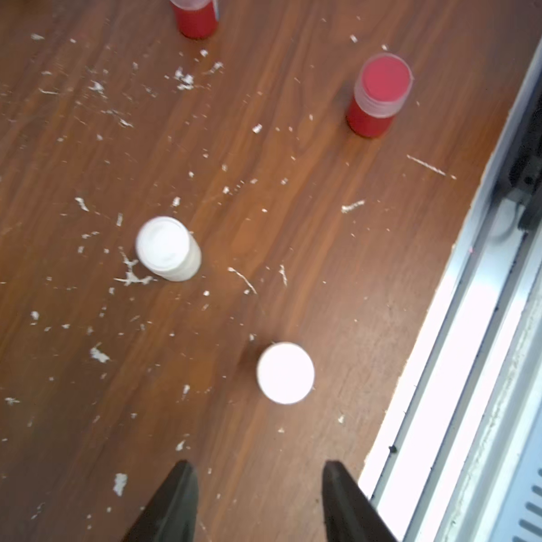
In the pointing direction, the distance still to close between the jaws and the white can at x=169, y=251 is 11.7 cm.
Seen from the wrist camera, the white can at x=169, y=251 is offset from the fingertips by 5.3 cm to the left.
On the wrist cam picture, the white can at x=169, y=251 is away from where the fingers aim, vertically, by 2.5 cm up.
